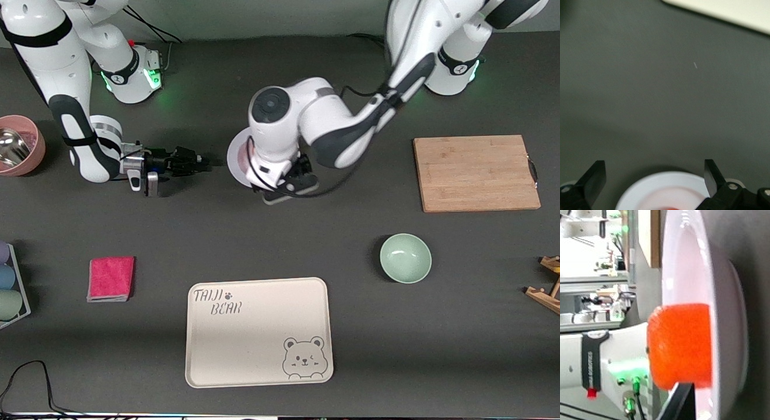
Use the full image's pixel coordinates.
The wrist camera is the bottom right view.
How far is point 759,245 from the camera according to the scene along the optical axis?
23.1 cm

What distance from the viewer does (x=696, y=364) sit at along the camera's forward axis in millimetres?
265

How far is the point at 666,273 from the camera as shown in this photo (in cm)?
39.1

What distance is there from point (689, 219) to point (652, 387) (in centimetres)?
63.2

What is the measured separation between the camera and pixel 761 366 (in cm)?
24.0

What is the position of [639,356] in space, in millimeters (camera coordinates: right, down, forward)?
(-49, 84, 885)

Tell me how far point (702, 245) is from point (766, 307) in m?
0.051

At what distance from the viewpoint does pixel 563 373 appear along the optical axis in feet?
2.901

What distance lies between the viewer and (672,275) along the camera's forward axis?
379mm

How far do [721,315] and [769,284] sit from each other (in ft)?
0.105

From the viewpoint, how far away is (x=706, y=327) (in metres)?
0.271

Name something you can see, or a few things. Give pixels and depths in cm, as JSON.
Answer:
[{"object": "plate", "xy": [723, 320], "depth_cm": 22.3}, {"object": "orange", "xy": [679, 346], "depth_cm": 26.8}]

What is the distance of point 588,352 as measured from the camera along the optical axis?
89.2 cm

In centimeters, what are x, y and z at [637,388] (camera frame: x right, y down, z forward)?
(-5.2, 14.9, 88.6)
